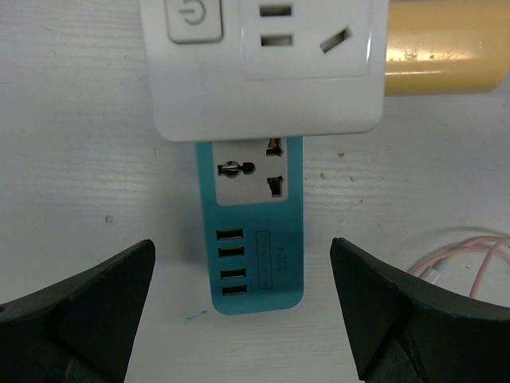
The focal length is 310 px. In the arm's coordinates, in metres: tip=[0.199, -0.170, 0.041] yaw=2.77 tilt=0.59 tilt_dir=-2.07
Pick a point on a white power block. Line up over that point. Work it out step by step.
White power block: pixel (243, 69)
Where the gripper would land: (243, 245)
Error right in the picture ~ -0.002 m
Error up in the picture ~ 0.071 m
Picture right, in the arm's axes = (cos(yaw), sin(yaw)) = (cos(2.77), sin(2.77)) = (-0.932, 0.363)
Picture up, in the arm's axes = (-sin(yaw), cos(yaw)) = (-0.363, -0.932)
Move = error right * picture right + error up * picture up = -0.002 * (-0.932, 0.363) + 0.071 * (-0.363, -0.932) = (-0.024, -0.067) m
Target = tip + move = (0.199, -0.170) + (-0.024, -0.067) = (0.175, -0.237) m
Distance to move = sqrt((-0.024)**2 + (-0.067)**2) = 0.071 m
Lined up before moving (within 0.02 m)? 0.071 >= 0.02, so no
